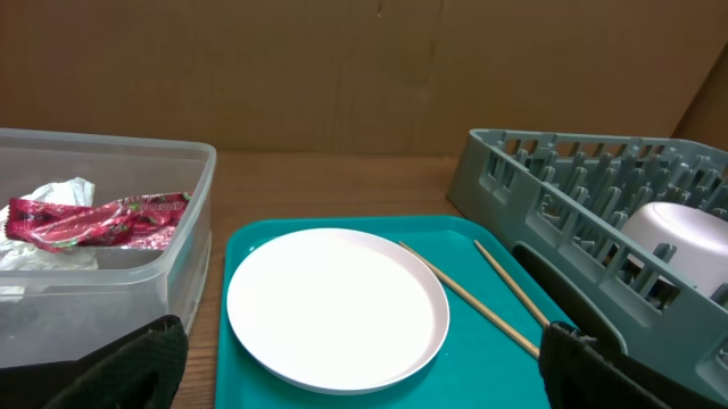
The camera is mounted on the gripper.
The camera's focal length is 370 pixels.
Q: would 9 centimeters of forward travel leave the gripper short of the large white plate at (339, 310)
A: yes
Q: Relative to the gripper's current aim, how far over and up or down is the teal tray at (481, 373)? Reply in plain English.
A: Lining the jaws up with the teal tray requires a translation of 9.3 centimeters to the right and 17.5 centimeters down.
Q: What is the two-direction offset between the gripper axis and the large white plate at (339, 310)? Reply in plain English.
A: To line the gripper up with the large white plate at (339, 310) in its own frame, it should move 2.2 centimeters to the left and 15.1 centimeters down.
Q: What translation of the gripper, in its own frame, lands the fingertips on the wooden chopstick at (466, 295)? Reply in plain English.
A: In the gripper's own frame, the offset from the fingertips to the wooden chopstick at (466, 295) is 10.0 centimeters to the right, 16.6 centimeters down and 21.5 centimeters forward.
